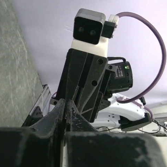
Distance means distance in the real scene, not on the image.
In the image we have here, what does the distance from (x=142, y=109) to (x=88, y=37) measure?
0.353 meters

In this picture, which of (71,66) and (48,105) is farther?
(48,105)

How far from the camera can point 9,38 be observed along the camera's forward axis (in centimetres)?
54.2

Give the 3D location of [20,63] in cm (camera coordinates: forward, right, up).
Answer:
(59.1, -25.5, 8.0)

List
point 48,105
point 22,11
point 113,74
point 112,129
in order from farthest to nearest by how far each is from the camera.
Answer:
1. point 48,105
2. point 22,11
3. point 112,129
4. point 113,74

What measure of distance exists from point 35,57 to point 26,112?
0.967ft

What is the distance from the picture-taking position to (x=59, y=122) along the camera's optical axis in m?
0.088

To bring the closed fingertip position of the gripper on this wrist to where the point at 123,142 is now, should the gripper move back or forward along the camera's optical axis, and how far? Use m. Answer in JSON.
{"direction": "back", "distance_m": 0.115}

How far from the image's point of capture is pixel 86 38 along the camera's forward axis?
0.758 ft

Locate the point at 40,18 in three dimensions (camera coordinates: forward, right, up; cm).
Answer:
(67.9, -19.9, 29.7)

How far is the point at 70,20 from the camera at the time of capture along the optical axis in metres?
0.682

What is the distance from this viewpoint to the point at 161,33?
72.6 centimetres

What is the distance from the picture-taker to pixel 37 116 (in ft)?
2.031

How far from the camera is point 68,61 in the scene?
0.223 metres

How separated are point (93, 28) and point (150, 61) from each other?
660 mm

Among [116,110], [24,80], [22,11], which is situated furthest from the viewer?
[22,11]

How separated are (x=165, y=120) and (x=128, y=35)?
522mm

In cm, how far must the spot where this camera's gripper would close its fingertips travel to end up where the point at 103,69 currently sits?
8.5

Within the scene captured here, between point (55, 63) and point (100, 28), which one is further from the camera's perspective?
point (55, 63)

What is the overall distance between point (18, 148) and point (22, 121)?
0.551m

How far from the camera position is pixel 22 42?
63.8cm

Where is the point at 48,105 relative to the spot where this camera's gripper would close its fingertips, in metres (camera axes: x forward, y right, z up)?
(0.639, -0.171, -0.099)

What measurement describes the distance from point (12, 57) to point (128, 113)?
0.445 meters

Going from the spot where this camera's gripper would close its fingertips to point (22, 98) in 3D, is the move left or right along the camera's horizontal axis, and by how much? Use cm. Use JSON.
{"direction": "left", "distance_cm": 21.7}

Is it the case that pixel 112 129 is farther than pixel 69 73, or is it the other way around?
pixel 112 129

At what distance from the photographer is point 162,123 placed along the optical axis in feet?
2.807

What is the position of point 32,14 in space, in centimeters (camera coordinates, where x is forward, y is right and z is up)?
(67.2, -23.3, 31.5)
